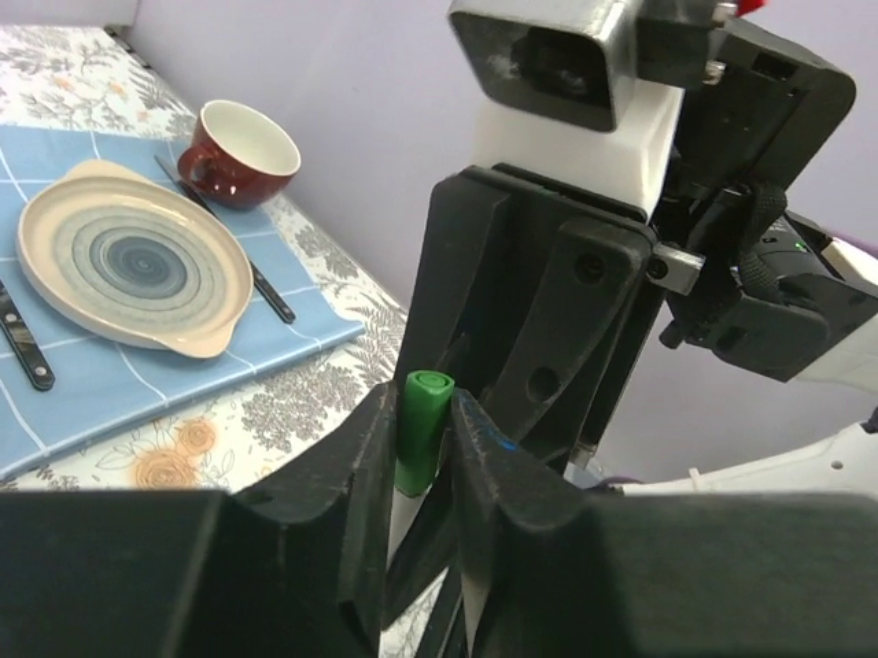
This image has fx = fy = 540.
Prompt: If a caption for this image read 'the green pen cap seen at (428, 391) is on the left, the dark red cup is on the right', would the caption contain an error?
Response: Yes.

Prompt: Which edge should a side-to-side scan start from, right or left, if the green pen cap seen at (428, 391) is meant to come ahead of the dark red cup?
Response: Right.

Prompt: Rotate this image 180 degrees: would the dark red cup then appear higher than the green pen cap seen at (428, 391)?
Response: No.

